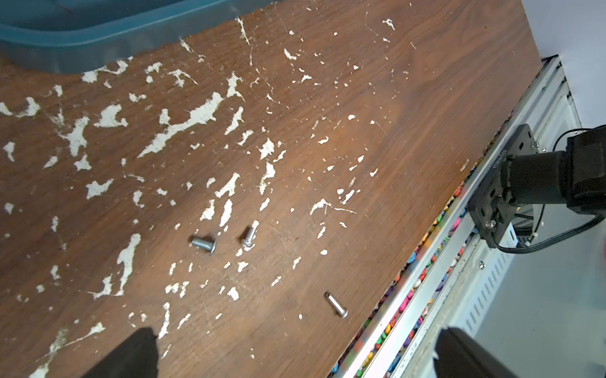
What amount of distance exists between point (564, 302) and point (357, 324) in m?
0.443

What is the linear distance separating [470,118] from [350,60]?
0.208 meters

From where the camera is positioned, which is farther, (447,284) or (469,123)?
(469,123)

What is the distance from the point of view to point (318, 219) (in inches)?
9.81

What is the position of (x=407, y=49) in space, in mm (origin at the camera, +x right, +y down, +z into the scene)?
(116, -145, 322)

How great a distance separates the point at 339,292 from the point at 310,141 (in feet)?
0.414

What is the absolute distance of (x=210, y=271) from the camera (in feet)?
0.654

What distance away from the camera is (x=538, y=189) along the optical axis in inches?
14.22

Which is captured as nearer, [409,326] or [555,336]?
[409,326]

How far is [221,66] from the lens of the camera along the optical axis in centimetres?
20.8

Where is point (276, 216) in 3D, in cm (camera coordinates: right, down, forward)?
(-2.1, 2.0, 22.8)

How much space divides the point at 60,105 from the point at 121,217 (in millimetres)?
68

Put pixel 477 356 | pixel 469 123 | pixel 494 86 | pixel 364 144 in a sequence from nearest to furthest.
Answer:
pixel 477 356 < pixel 364 144 < pixel 469 123 < pixel 494 86

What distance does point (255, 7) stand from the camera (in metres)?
0.217

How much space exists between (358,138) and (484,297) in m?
0.260

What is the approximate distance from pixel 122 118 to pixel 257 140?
90 mm

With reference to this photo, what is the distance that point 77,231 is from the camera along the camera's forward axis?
0.161 metres

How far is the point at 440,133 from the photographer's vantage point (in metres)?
0.349

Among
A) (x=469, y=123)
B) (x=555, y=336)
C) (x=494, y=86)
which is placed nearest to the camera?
(x=469, y=123)

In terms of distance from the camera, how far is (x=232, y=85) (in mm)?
212

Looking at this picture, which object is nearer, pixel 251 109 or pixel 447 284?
pixel 251 109

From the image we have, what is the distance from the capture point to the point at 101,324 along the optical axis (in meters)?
0.166

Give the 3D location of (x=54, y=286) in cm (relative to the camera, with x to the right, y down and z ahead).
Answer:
(-13.6, 5.0, 15.5)
